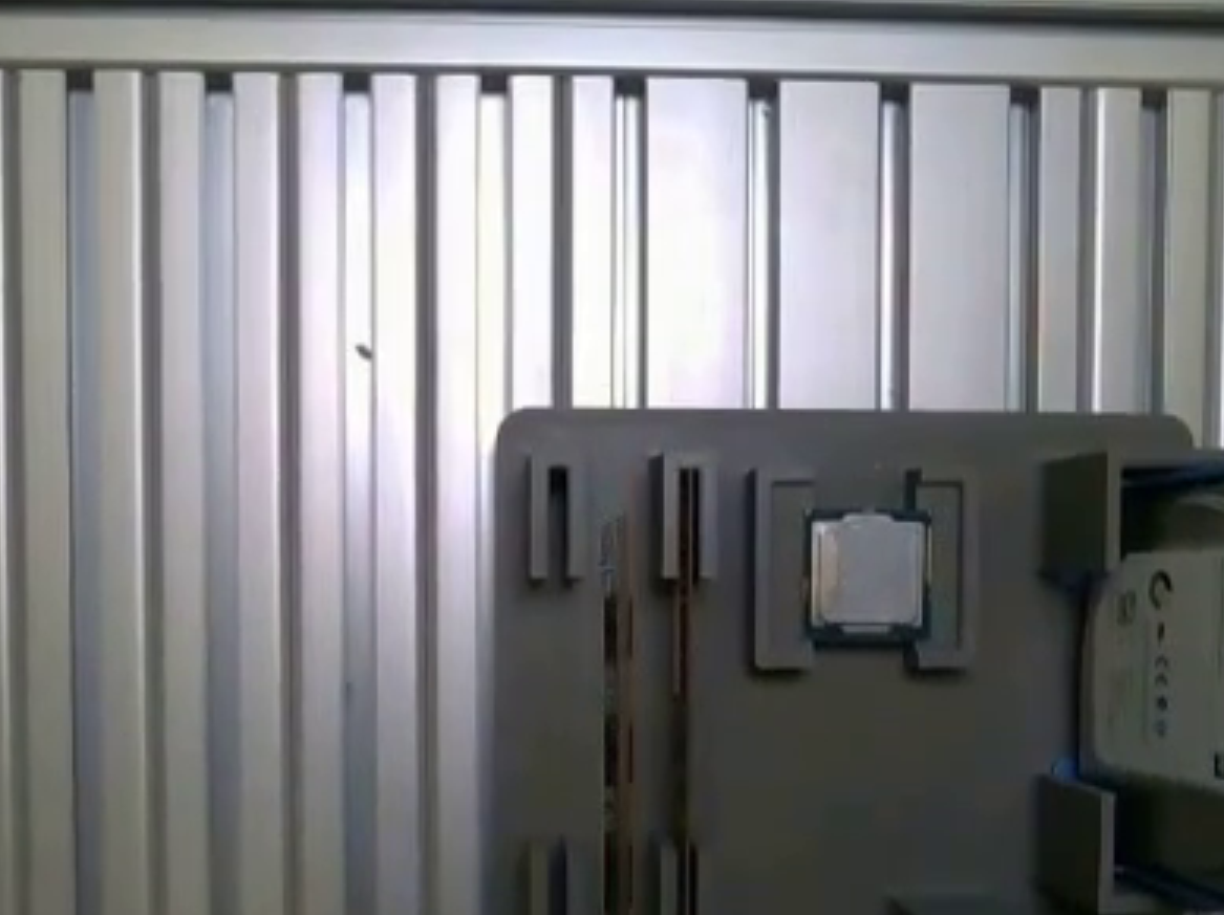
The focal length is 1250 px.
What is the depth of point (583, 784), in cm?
36.1
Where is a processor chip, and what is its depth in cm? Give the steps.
Position in the image: (870, 554)
Edges: (865, 641), (870, 512)
Size in the image = √((870 − 865)² + (641 − 512)²) = 129 px
Real size ≈ 3.6 cm
Distance = focal length × real size ÷ size in the image = 1250 × 3.6 ÷ 129 = 34.9 cm
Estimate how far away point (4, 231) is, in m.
0.357
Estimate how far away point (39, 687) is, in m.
0.362
